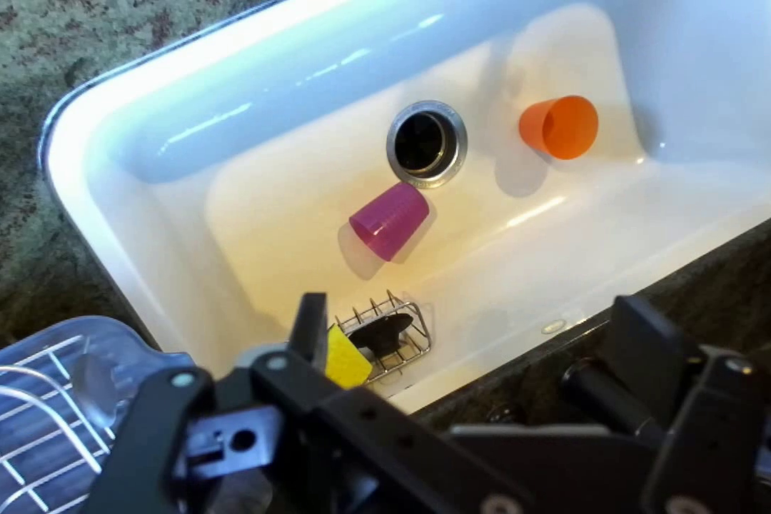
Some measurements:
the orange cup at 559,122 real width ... 94 millimeters
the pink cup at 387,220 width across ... 92 millimeters
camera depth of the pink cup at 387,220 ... 635 millimeters
